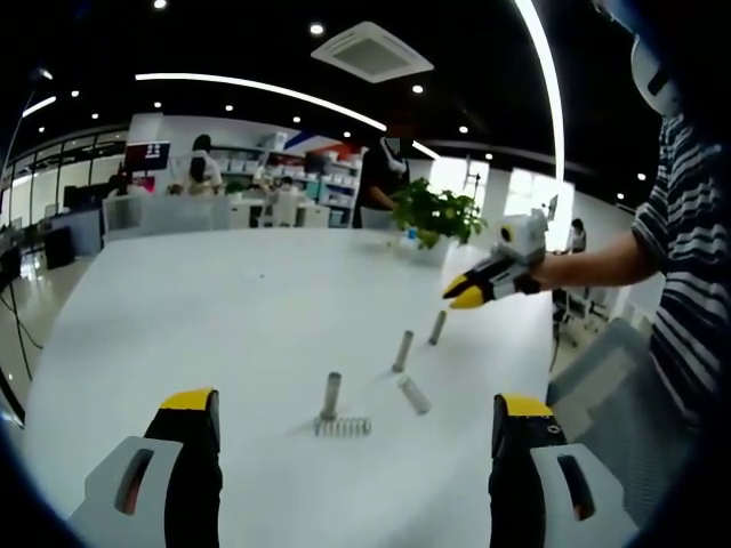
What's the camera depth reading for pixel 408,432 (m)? 0.209
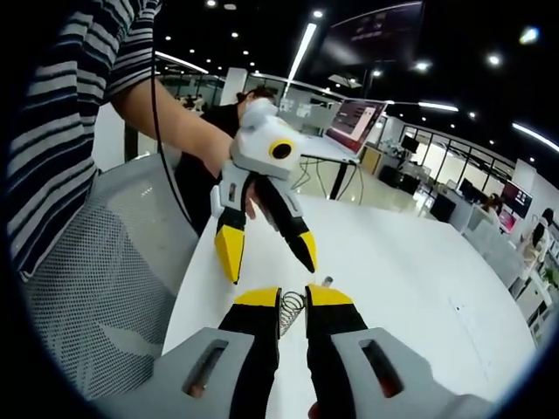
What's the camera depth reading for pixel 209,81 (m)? 4.665
